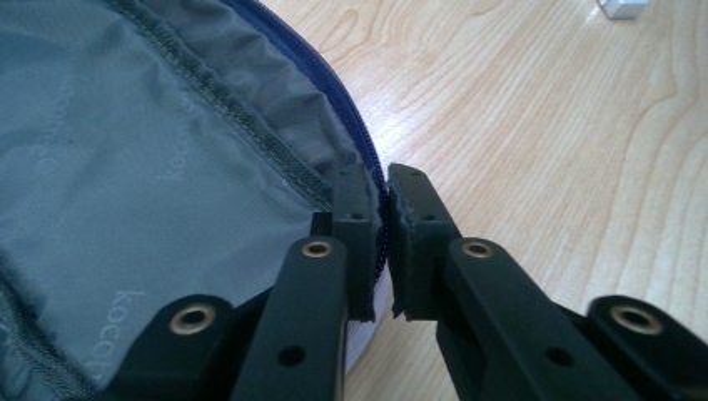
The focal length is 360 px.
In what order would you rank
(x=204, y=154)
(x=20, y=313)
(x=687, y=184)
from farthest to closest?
1. (x=687, y=184)
2. (x=204, y=154)
3. (x=20, y=313)

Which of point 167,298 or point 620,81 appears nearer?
point 167,298

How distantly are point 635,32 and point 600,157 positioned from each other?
97mm

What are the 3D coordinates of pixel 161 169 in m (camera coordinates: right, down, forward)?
(-0.070, -0.011, 0.130)

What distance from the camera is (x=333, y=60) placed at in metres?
0.172

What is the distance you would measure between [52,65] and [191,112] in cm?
6.2

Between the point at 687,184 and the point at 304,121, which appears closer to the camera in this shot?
the point at 304,121

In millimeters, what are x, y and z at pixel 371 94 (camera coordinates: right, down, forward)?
(8, -49, 167)

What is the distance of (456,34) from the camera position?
189 mm

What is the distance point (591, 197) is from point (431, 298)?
4.47 inches

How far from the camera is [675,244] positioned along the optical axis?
15.1cm

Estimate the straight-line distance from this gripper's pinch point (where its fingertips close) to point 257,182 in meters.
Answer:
0.050

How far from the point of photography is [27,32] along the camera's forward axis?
15.1 cm

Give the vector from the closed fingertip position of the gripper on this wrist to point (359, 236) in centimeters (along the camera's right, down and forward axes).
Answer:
(-0.9, 0.6, -2.9)

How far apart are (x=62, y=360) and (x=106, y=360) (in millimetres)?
11

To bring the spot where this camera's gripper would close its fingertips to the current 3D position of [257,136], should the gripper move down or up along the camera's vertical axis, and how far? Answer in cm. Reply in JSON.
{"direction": "up", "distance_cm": 2.7}

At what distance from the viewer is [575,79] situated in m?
0.184

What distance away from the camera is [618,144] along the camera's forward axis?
0.557 feet

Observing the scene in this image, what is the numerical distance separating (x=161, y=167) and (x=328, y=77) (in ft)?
0.229

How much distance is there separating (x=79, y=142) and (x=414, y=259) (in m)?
0.129

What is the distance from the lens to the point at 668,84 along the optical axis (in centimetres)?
19.0

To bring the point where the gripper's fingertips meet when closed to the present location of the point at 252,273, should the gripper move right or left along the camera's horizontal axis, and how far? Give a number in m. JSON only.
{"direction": "left", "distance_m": 0.042}

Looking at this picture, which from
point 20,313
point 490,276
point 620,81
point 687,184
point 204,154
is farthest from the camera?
point 620,81

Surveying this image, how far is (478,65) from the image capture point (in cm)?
18.1

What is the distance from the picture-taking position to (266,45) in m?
0.153

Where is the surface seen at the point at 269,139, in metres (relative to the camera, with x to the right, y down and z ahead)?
(-0.032, -0.023, 0.139)
